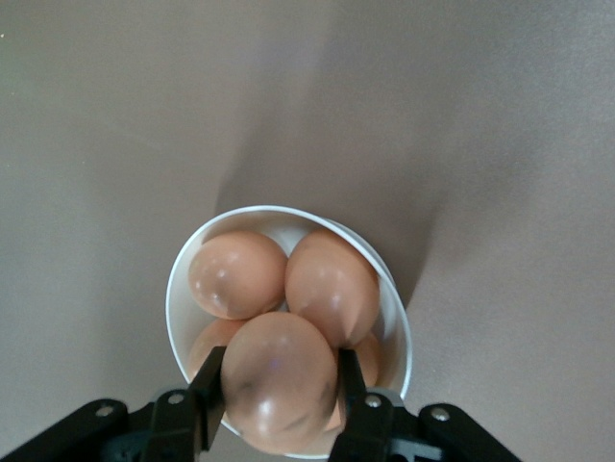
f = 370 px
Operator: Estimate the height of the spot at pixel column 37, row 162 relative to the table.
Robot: approximately 0.0 cm
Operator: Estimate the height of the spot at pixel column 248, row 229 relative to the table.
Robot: approximately 3.4 cm
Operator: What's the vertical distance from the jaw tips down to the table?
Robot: approximately 4.1 cm
